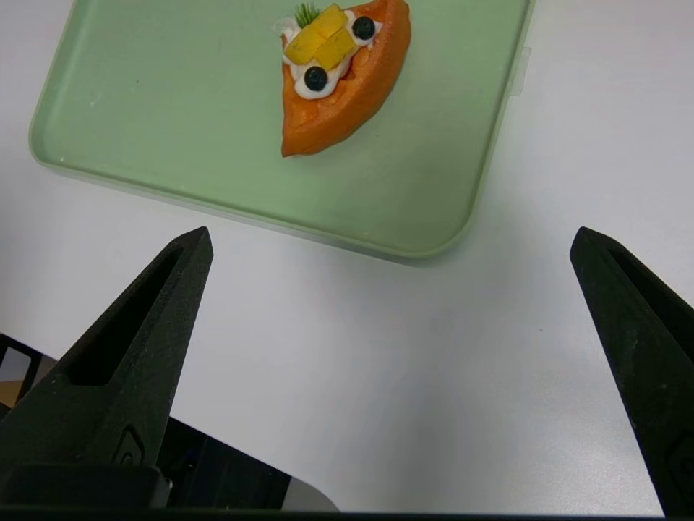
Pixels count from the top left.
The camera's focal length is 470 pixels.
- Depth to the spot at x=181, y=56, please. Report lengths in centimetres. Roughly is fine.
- 37 centimetres
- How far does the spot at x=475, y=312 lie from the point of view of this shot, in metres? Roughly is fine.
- 0.26 metres
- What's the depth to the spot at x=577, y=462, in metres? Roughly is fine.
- 0.23 metres
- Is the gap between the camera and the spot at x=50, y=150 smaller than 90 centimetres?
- yep
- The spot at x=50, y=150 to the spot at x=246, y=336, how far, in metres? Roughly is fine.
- 0.25 metres
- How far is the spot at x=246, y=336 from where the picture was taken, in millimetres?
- 306 millimetres
